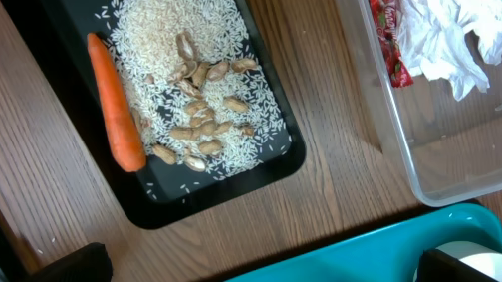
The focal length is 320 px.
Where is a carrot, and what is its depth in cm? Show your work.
Location: (125, 141)
Endpoints: (89, 34), (134, 170)
Span in pixels = √((134 − 89)² + (170 − 34)²) = 143 px
Physical span ≈ 13.4 cm
Depth = focal length × physical span ÷ span in pixels = 320 × 13.4 ÷ 143 = 30.0 cm
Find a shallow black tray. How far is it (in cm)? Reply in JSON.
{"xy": [55, 37], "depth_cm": 30.0}
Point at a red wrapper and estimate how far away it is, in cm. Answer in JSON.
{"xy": [401, 80], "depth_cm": 28.1}
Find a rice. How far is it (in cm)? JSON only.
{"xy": [178, 0], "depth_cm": 29.6}
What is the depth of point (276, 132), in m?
0.335
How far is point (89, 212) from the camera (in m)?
0.353
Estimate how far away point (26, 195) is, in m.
0.346
